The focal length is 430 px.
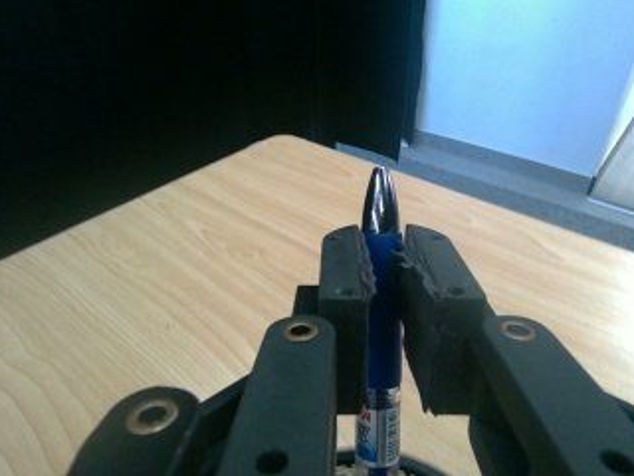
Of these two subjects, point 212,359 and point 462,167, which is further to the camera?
point 462,167

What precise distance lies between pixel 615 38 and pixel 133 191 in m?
1.520

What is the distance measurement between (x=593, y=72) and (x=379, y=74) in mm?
725

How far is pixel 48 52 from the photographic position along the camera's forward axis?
3.037 feet

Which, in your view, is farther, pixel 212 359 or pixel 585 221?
pixel 585 221

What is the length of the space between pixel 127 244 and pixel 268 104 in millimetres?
1116

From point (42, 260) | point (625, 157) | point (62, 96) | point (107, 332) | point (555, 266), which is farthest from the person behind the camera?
point (625, 157)

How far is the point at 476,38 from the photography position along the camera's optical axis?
5.142ft

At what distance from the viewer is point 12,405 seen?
0.887 ft

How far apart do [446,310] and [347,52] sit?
1.464 m

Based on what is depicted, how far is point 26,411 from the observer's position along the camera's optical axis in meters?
0.266

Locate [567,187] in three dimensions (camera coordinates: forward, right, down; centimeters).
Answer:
(159.7, 97.0, -19.6)

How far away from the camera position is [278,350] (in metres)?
0.065

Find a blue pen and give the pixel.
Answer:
(381, 213)

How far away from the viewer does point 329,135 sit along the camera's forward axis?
1618 mm

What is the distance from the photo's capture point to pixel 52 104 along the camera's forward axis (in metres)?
0.963

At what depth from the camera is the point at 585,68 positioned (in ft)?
4.551

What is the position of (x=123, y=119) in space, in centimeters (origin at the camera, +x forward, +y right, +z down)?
(108.8, -47.2, -29.0)
